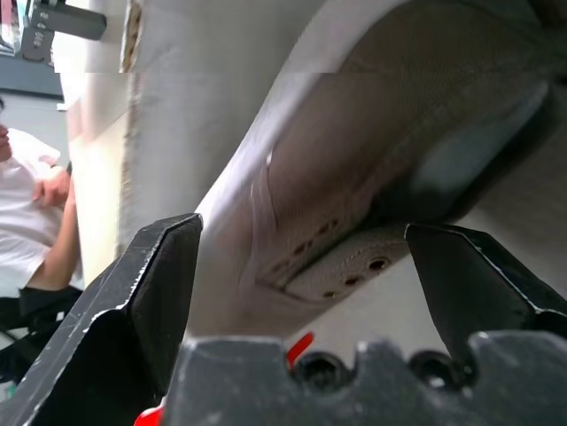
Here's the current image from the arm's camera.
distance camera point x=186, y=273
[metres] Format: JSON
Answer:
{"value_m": 0.086}
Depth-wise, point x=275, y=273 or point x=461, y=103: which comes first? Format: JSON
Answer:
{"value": "point x=461, y=103"}
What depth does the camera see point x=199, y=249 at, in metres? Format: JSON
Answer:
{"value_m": 0.104}
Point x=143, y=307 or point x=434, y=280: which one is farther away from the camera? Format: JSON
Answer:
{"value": "point x=434, y=280"}
